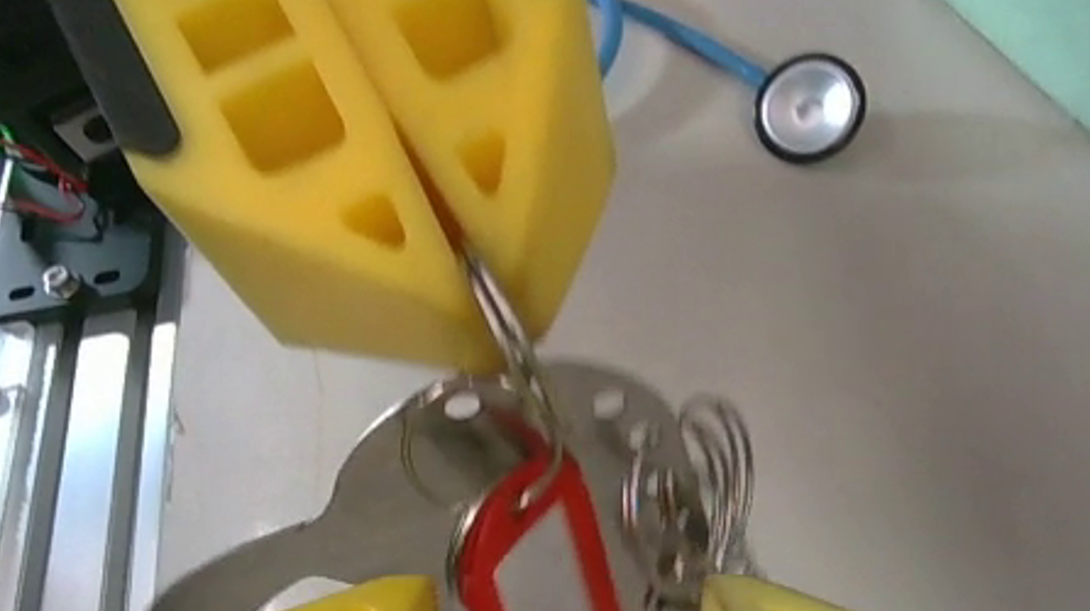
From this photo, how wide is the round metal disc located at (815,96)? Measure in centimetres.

Best guess: 4.3 cm.

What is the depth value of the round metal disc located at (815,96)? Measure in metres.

0.388 m from the camera.

